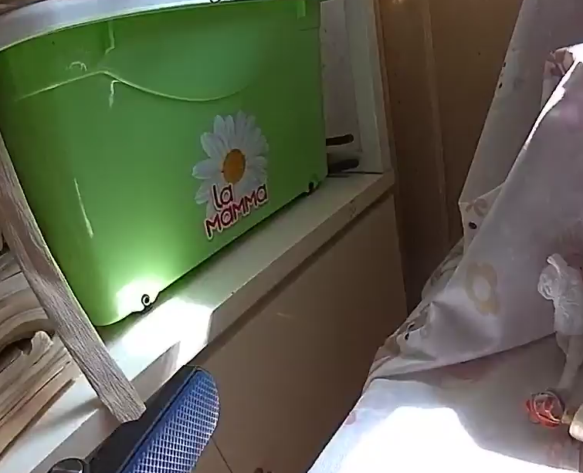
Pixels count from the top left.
Tell me the distance from the camera to the point at 96,83. Answer in cm. Roughly is fine. Say it as you would aloud.

Thirty-four centimetres

Which is nearest the camera out of the point at 454,89 and the point at 406,281?

The point at 454,89

Estimate the camera's range to the point at 571,325. Answer in cm. Roughly is fine. Say it as you would aloud.

Twenty-seven centimetres

